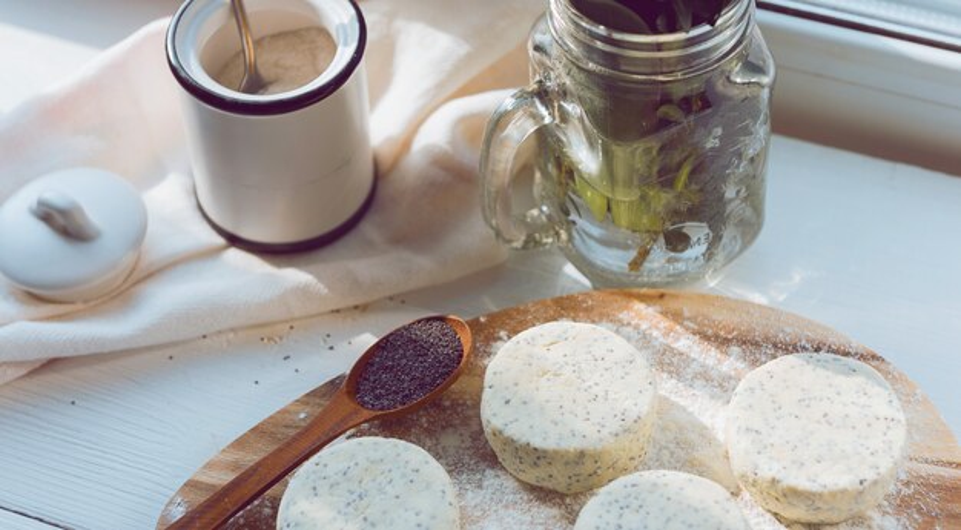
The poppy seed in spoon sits 72.6 cm from the camera.
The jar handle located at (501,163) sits 73.9 cm from the camera.
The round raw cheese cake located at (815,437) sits 68.1 cm from the camera.
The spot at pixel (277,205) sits 75.3 cm from the camera.
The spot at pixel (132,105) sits 81.4 cm from the camera.
